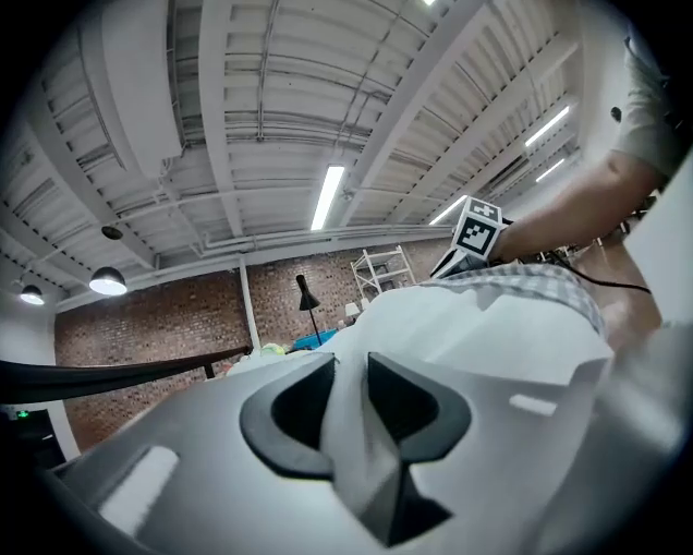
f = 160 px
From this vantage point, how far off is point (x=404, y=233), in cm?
It's about 433.2 cm away.

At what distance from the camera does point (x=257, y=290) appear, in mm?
Roughly 2718 mm from the viewpoint.

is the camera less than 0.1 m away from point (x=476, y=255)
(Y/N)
N

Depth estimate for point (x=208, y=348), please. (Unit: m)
I'd say 2.112 m.

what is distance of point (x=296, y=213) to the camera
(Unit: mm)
Around 2825 mm.

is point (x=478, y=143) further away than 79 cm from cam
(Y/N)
Y

